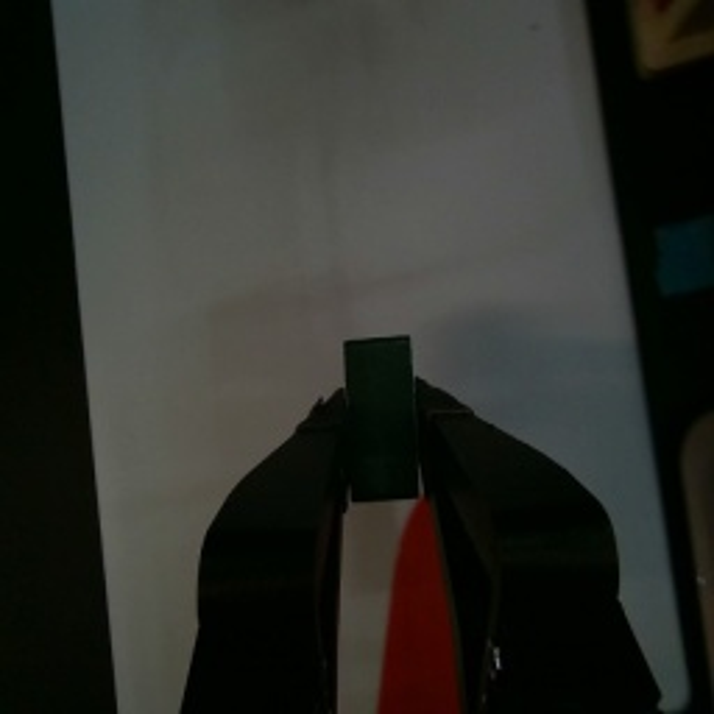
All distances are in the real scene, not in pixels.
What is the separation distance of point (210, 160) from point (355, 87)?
8.2cm

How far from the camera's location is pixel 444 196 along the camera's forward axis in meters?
0.22

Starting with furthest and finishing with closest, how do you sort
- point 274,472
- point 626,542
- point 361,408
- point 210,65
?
point 210,65
point 626,542
point 361,408
point 274,472

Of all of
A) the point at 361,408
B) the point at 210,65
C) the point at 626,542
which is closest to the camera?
the point at 361,408

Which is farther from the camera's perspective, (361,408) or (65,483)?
(65,483)

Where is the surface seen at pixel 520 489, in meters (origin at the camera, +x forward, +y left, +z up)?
(0.081, -0.030, -0.018)

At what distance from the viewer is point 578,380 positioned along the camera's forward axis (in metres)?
0.20

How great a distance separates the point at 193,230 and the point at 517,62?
0.18 meters

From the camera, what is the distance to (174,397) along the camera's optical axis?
23.1 centimetres

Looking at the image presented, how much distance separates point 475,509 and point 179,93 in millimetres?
235

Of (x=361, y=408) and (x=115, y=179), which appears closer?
(x=361, y=408)

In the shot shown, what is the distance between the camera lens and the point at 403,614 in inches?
8.15

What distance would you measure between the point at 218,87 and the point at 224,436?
0.14 m

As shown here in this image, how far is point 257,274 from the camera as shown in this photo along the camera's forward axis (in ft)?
0.75

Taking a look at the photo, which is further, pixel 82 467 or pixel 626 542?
pixel 82 467

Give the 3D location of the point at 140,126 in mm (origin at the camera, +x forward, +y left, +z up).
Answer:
(240, 121, 96)

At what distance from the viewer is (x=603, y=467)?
0.20 metres

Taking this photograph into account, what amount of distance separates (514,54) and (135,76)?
0.20m

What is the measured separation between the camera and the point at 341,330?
22.0 centimetres

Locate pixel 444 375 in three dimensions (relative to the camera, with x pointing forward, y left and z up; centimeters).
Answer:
(21.3, -4.1, -0.6)

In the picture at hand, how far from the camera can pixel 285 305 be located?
0.23 meters

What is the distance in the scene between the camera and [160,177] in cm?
23.7

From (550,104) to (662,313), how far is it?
0.296ft
